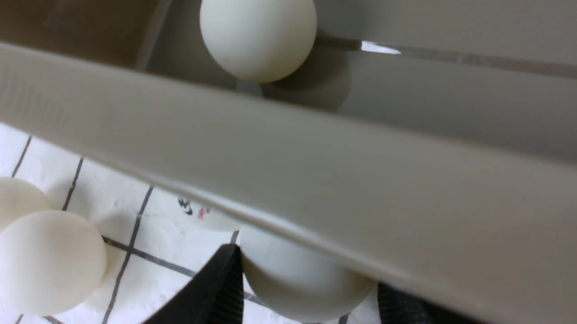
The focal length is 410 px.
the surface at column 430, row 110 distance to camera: 13.5 centimetres
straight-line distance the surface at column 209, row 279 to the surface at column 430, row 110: 8.8 centimetres
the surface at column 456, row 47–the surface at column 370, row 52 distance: 3.0 centimetres
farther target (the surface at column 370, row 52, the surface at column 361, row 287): The surface at column 370, row 52
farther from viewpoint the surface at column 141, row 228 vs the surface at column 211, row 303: The surface at column 141, row 228
